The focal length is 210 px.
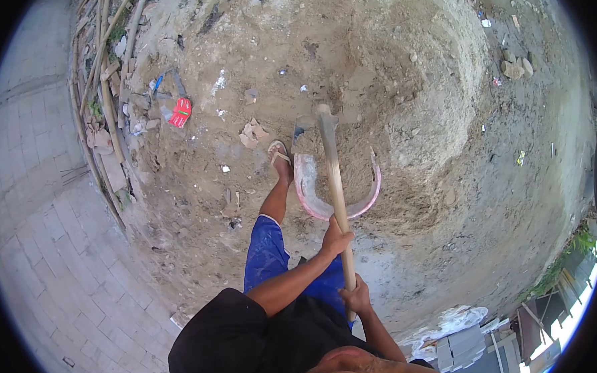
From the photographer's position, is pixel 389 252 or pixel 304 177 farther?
pixel 389 252

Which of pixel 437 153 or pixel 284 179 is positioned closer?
pixel 437 153

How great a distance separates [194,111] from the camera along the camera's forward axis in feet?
3.12

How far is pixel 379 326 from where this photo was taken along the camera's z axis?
0.44 metres

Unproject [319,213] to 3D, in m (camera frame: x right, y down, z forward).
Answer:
(0.112, 0.143, 1.093)

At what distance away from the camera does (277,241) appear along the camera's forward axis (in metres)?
0.73

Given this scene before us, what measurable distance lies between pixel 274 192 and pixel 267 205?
0.09 m

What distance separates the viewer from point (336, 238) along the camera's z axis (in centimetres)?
54.9

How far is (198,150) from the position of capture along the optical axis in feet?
3.51

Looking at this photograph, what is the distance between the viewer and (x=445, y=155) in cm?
81.2

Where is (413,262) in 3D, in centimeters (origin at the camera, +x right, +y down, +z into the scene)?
(92.0, 61.3, 138.0)

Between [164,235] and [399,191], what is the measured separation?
5.812ft

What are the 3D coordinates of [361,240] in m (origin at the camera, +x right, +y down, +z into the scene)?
(0.442, 0.380, 1.372)

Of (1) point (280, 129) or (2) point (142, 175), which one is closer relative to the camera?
(1) point (280, 129)

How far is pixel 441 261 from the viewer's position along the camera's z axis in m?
1.35

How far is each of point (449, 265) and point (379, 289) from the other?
2.283ft

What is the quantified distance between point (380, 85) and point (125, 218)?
209.2cm

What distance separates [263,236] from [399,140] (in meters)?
0.70

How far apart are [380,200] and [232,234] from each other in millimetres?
1023

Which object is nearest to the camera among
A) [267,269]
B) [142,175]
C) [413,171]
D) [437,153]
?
[267,269]

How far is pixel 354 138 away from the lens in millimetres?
931

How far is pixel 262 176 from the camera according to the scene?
1171mm

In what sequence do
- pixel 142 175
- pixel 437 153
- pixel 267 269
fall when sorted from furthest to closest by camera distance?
1. pixel 142 175
2. pixel 437 153
3. pixel 267 269
